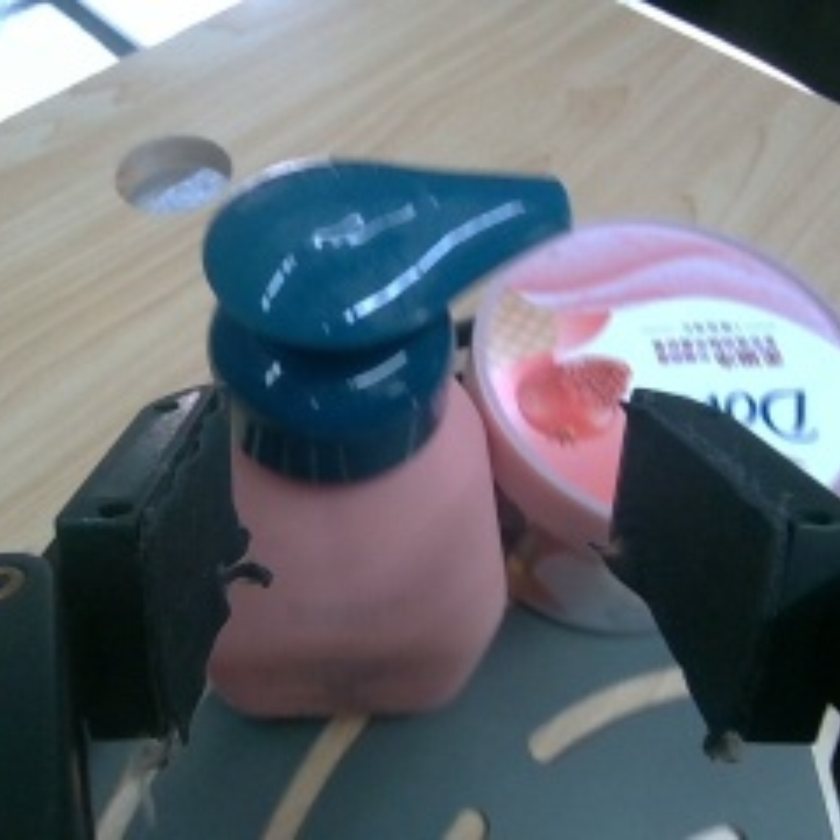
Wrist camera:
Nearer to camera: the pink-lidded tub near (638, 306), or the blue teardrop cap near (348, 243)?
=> Looks like the blue teardrop cap.
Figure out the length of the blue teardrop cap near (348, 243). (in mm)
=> About 42 mm.
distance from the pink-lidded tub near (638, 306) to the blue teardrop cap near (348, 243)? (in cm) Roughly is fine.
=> It's about 12 cm.
